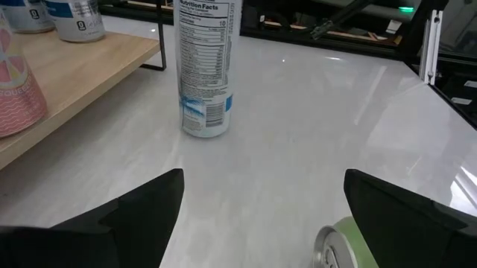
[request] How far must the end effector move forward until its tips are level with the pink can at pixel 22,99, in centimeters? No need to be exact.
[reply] It's 7 cm.
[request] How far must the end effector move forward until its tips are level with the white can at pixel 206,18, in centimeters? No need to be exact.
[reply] It's 11 cm.
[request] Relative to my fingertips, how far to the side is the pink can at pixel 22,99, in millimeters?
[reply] Should be 163 mm left.
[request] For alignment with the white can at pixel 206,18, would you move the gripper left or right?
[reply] Left for the white can at pixel 206,18.
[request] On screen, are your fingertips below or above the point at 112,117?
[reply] In the shot, the fingertips are below the point at 112,117.
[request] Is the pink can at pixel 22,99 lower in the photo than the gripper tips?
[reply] No.
